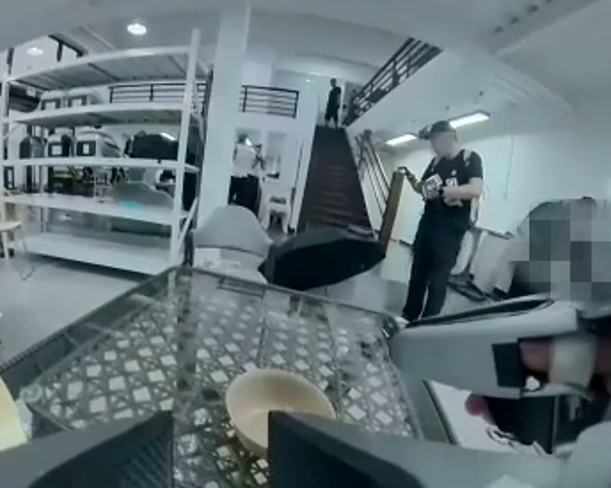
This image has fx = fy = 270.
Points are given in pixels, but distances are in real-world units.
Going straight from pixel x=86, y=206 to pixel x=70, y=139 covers 0.62 metres.
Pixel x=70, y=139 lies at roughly 1.62 metres from the camera.
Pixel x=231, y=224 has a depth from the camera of 1.55 metres.
